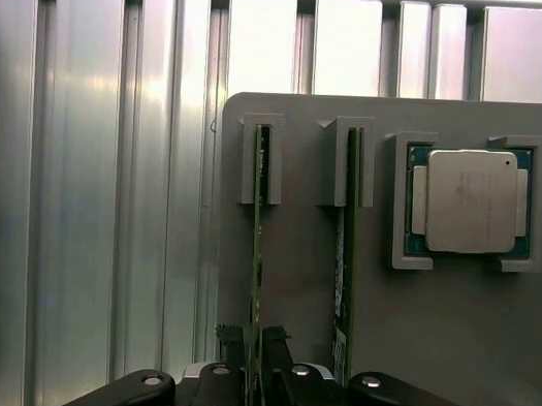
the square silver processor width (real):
3.8 centimeters.
